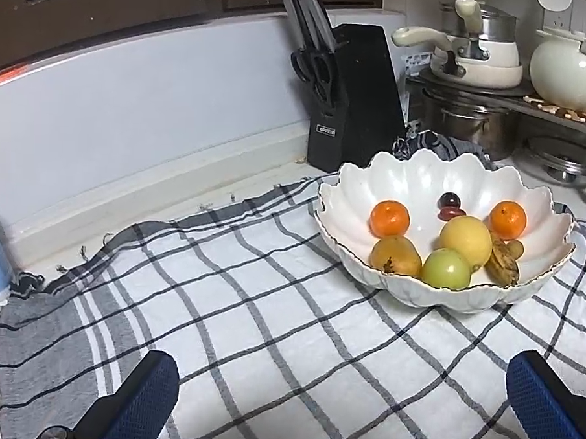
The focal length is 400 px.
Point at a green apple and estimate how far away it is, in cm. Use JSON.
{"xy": [446, 269], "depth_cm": 36.0}
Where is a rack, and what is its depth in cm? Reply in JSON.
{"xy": [521, 98], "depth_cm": 60.3}
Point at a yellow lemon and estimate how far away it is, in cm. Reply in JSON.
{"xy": [466, 241], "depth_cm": 38.9}
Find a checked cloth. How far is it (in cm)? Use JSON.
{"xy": [281, 382], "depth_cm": 31.1}
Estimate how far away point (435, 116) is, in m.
0.685
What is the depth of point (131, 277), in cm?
41.8
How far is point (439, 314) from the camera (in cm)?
37.5
